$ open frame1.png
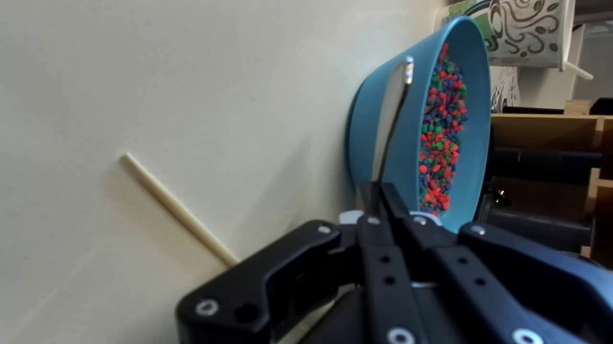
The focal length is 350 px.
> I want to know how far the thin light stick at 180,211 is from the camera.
about 0.15 m
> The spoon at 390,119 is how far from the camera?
about 0.14 m
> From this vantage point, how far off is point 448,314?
about 0.09 m
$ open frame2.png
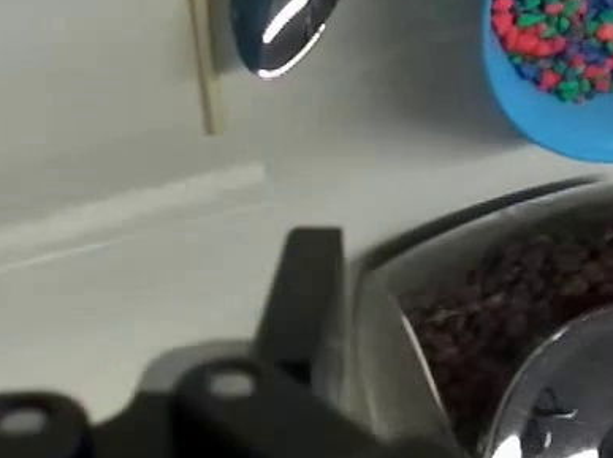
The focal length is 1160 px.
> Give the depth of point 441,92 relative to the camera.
about 0.46 m
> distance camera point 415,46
about 0.44 m
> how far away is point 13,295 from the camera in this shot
about 0.47 m
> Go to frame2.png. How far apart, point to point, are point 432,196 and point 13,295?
about 0.18 m
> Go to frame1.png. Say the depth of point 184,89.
about 0.15 m
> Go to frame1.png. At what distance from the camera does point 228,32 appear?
about 0.16 m
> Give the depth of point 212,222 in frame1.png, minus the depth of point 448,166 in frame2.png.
-0.33 m
